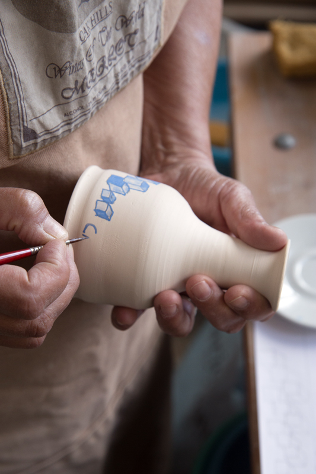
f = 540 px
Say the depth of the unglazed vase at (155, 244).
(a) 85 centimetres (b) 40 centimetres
(b)
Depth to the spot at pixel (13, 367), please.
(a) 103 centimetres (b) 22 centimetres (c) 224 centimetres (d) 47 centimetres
(d)
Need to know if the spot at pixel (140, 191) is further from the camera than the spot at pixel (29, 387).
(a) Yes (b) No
(b)
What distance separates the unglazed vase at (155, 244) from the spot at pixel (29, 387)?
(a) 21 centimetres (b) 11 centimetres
(a)
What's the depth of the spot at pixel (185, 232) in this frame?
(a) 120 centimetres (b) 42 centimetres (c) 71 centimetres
(b)
